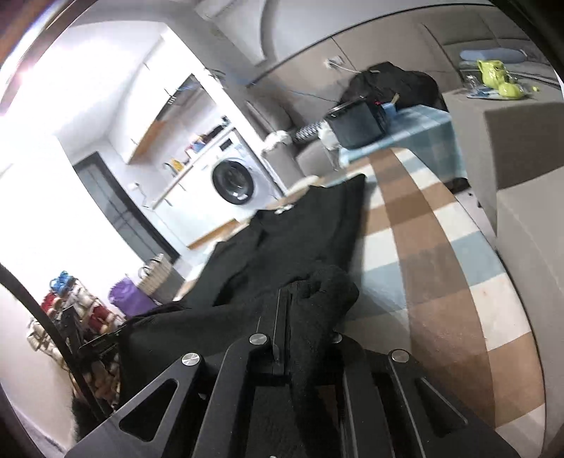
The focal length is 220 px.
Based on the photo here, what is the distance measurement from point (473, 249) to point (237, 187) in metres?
2.382

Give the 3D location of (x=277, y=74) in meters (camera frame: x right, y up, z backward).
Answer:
(-0.170, 2.005, -1.989)

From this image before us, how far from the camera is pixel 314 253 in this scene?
332 mm

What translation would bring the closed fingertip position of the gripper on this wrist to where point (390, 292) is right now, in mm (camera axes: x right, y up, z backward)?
(110, -20, -94)

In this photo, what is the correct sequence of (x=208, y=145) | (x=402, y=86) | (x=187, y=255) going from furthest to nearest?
(x=187, y=255) > (x=208, y=145) > (x=402, y=86)

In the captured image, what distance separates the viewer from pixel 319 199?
0.458 m

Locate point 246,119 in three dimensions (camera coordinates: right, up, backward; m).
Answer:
(-0.440, 1.205, -1.816)

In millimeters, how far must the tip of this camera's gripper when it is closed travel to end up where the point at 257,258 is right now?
298

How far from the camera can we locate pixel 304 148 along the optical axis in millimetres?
1804

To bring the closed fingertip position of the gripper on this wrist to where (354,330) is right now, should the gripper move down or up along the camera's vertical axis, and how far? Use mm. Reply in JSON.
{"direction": "down", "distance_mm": 59}

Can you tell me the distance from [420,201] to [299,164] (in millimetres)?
1574

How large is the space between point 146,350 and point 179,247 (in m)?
3.486

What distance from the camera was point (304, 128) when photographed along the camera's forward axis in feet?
6.012

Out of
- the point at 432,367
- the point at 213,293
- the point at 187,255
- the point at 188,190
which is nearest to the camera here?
the point at 432,367

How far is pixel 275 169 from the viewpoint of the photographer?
1.813 metres

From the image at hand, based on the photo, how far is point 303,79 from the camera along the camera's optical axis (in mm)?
1974

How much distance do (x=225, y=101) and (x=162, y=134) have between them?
5.842ft

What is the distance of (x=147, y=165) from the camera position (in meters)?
3.004

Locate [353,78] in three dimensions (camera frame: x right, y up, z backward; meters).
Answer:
(0.551, 1.486, -1.467)

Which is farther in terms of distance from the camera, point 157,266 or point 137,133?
point 137,133

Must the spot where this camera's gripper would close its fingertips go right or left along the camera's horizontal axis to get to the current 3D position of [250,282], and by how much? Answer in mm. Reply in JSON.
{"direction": "left", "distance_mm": 76}

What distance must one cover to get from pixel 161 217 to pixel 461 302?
12.472 ft

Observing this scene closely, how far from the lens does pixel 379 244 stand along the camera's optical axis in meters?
0.292

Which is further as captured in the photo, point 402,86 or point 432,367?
point 402,86

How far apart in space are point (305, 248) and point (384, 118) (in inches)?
37.72

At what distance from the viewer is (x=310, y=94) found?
203.2 cm

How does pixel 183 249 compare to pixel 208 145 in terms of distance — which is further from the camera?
pixel 183 249
